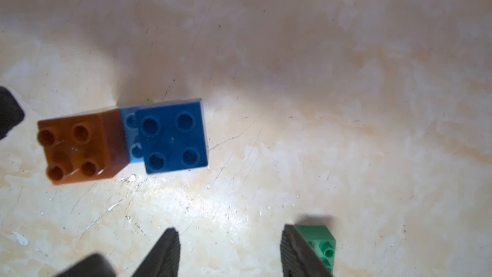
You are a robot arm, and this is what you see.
Which way should I push the dark blue square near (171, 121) to get it farther from the orange brick near (83, 142): right or left, from the camera's view?

Right

If the camera pans left, does the dark blue square leave the frame earlier or later than whatever is at the centre right now?

Later

From the camera's view, does putting your hand on the right side of the orange brick near (83, 142) and pushing move the orange brick near (83, 142) toward the lime green square brick near (317, 235)?

No

Plotting raw top-origin pixel (x, y) centers on a standard y-up chart, which point sits nearer the chart's bottom, the lime green square brick near (317, 235) or the dark blue square?

The dark blue square

If a grayscale depth render shows close things white and distant things black, which would be whiter, the dark blue square or the lime green square brick near (317, 235)?

The dark blue square

Scanning this photo from bottom to top, which do you reach first, the lime green square brick near (317, 235) or the dark blue square?

The lime green square brick

